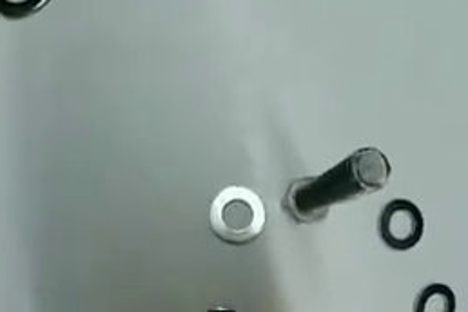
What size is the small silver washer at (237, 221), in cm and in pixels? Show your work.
True span ≈ 2.0 cm
Edges: (237, 187), (237, 243)
Span in the image = 243 − 187 = 56 px
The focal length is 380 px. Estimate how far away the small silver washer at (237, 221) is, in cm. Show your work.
Depth = focal length × true span ÷ span in the image = 380 × 2.0 ÷ 56 = 13.6 cm
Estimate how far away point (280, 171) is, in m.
0.138
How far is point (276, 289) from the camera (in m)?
0.129
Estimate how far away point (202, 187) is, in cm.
13.7
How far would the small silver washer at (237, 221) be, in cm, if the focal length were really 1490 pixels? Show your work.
Depth = focal length × true span ÷ span in the image = 1490 × 2.0 ÷ 56 = 53.2 cm
